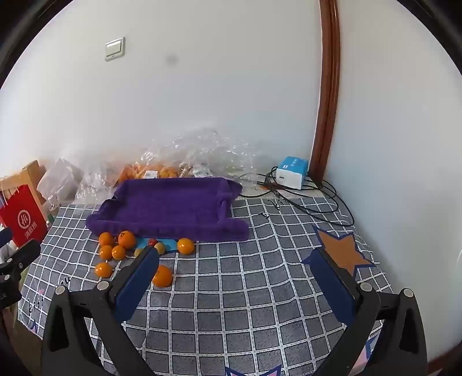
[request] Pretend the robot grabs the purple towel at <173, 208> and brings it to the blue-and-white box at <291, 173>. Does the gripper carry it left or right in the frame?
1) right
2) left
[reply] 1
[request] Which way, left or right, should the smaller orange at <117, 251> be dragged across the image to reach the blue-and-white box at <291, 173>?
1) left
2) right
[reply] 2
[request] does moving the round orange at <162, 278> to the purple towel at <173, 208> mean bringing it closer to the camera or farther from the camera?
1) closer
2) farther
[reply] 2
